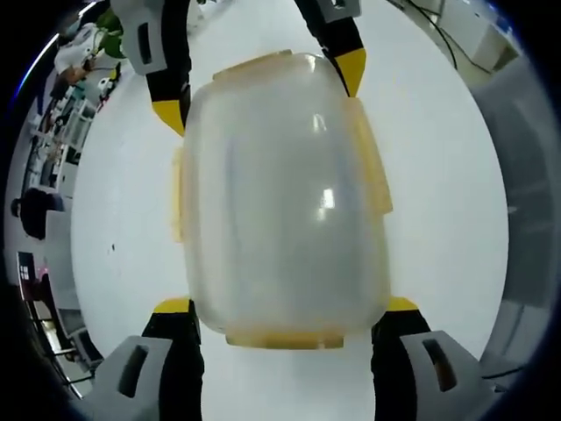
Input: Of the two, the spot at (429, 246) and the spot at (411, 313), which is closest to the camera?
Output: That would be the spot at (411, 313).
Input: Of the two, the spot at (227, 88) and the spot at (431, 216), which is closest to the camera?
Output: That would be the spot at (227, 88).
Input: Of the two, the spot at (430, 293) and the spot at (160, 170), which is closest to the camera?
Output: That would be the spot at (430, 293).
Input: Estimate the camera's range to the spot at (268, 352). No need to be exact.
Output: Approximately 0.14 m.
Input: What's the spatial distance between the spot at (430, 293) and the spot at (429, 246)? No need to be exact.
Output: 0.04 m or so.
